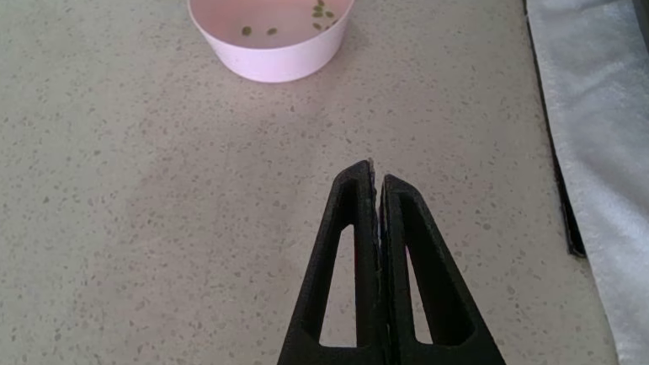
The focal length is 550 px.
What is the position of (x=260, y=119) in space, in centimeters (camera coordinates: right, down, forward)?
(-4.7, -4.5, 40.3)

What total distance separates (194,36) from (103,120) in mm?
104

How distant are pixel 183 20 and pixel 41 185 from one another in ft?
0.591

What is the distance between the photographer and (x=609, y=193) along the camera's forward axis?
1.142ft

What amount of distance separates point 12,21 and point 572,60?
0.457 m

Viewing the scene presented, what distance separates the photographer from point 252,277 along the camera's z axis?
1.095 ft

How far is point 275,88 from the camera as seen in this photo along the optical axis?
0.418 metres

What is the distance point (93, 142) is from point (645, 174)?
0.377 metres

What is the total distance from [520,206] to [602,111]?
0.097 meters

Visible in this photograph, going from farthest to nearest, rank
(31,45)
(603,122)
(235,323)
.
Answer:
(31,45) → (603,122) → (235,323)

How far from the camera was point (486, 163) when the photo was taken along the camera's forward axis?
37.6 centimetres

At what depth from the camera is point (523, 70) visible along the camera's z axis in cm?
42.4

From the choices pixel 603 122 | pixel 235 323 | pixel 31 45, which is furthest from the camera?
pixel 31 45

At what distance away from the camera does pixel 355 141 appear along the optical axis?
389mm

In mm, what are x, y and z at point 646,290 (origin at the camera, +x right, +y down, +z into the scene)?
(187, 63, 316)

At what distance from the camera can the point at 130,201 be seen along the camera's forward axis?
36.6 cm

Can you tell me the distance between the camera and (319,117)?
1.318 feet

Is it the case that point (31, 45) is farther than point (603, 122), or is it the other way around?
point (31, 45)

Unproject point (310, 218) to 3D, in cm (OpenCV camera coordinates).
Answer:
(-0.9, 2.4, 35.5)

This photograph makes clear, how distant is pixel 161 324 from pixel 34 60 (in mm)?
260

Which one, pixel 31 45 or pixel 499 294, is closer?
pixel 499 294

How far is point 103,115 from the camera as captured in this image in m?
0.408

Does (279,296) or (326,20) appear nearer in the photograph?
(279,296)
